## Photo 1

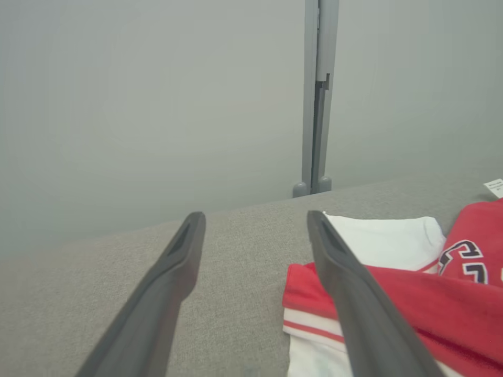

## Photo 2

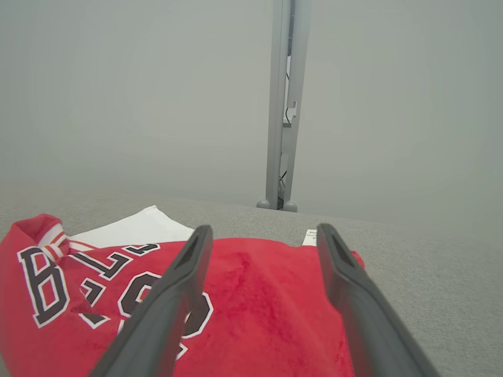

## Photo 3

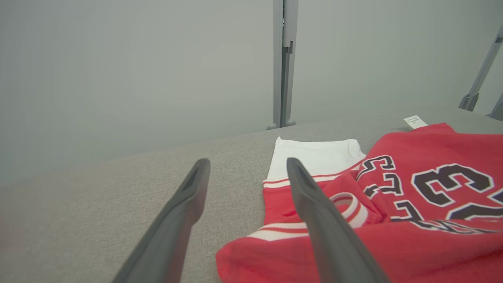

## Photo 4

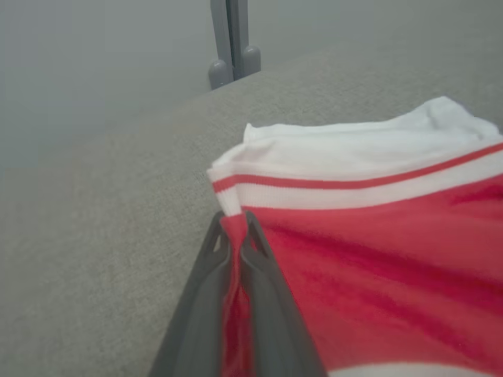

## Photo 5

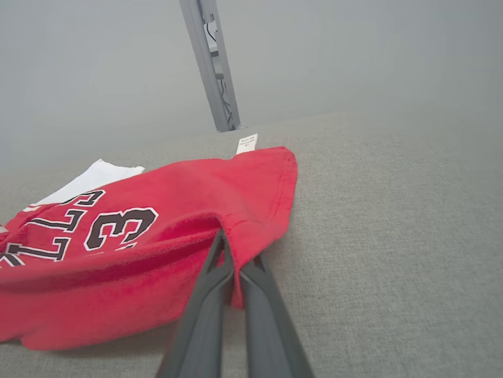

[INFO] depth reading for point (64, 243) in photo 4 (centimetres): 13.0
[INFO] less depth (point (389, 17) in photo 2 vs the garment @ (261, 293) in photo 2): garment @ (261, 293) in photo 2
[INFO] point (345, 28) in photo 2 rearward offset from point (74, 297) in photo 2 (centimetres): 32.7
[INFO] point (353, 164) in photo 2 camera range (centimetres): 61.7
